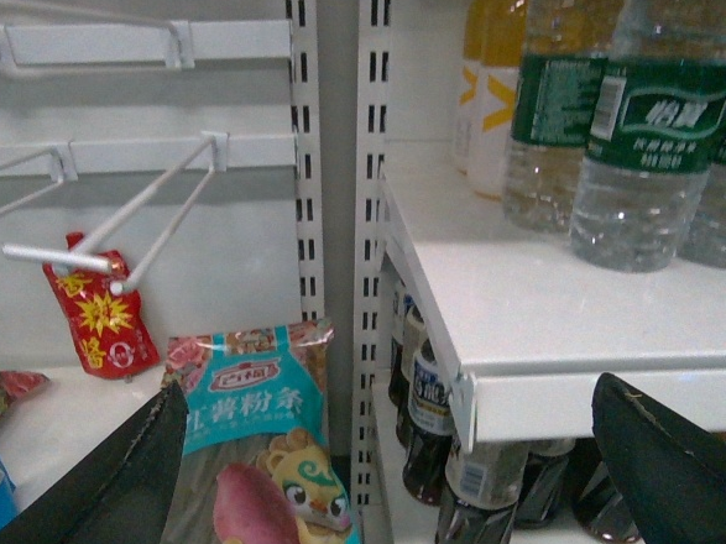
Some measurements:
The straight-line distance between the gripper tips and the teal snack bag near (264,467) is 35 cm.
